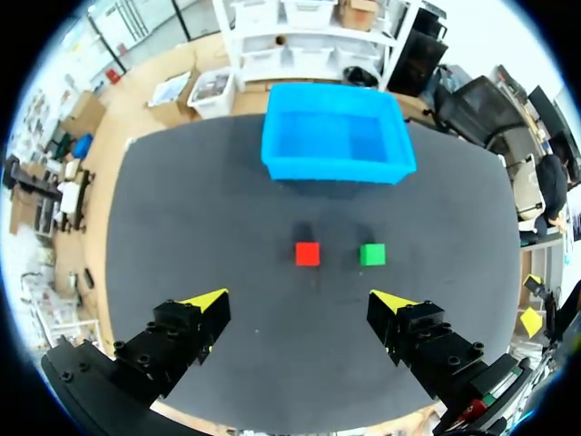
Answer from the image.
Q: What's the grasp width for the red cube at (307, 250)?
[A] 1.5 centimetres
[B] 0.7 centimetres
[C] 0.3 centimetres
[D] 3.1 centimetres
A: D
